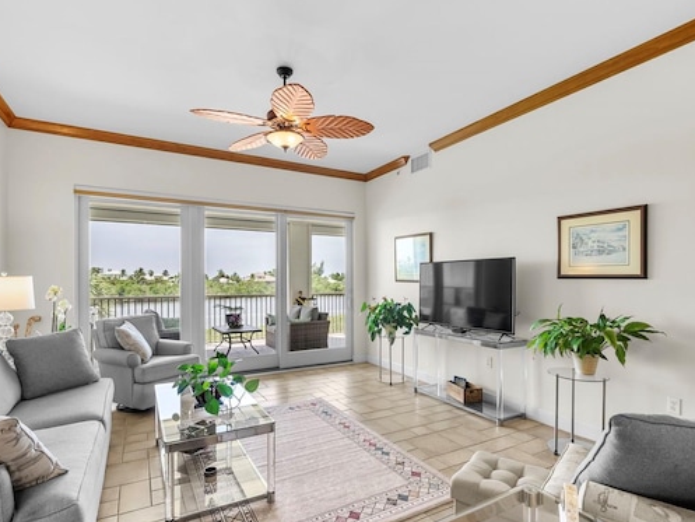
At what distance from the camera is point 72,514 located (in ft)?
4.44

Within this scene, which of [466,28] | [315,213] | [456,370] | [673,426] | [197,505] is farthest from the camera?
[315,213]

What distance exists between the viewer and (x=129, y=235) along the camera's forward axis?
15.0ft

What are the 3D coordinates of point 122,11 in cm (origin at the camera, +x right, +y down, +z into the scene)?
(-134, -147, 235)

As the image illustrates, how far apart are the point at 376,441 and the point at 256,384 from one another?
1256 millimetres

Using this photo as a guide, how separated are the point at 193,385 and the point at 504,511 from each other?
170 cm

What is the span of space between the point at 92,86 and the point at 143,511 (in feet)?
10.6

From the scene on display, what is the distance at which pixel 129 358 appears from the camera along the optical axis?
3569mm

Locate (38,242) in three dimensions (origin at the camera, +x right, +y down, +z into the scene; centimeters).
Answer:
(-321, -18, 402)

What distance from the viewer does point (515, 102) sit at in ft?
12.1

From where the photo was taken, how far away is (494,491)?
1.59 meters

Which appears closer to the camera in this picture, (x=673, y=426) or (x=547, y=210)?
(x=673, y=426)

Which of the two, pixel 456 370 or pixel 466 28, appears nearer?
pixel 466 28

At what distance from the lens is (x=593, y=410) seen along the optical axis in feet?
10.1

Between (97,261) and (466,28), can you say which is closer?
(466,28)

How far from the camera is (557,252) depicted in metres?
3.38

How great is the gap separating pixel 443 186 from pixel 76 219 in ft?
13.5

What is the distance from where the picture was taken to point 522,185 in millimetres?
3700

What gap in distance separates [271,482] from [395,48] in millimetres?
2891

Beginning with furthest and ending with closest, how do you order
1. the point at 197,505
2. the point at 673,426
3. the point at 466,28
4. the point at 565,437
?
the point at 565,437, the point at 466,28, the point at 197,505, the point at 673,426

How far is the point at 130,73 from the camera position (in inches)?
121

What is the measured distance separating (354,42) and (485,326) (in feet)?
8.64

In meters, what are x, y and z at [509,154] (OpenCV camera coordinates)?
(1.55, -1.01, 3.83)
